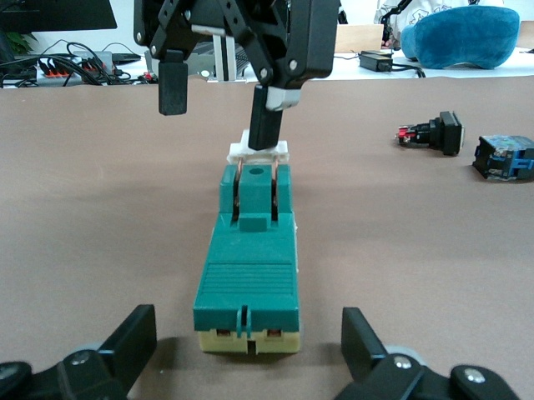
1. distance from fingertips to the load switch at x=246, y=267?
approx. 1.5 in
